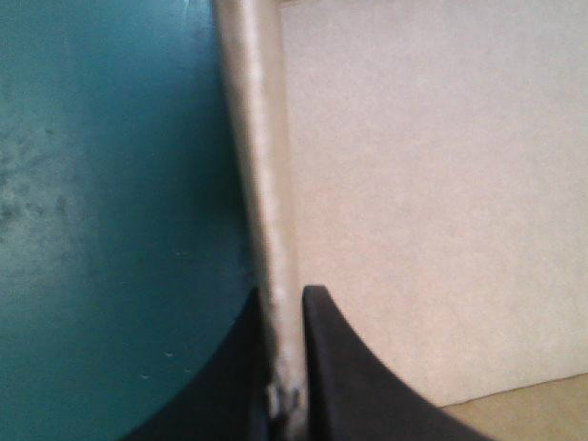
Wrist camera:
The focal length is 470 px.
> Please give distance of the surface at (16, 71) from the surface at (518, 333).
Around 0.222 metres
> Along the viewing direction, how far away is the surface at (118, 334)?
Around 0.186 metres
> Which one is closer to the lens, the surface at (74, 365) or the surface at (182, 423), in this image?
The surface at (182, 423)
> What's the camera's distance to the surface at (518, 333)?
Around 0.214 metres
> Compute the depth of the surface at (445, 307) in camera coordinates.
Around 0.203 metres
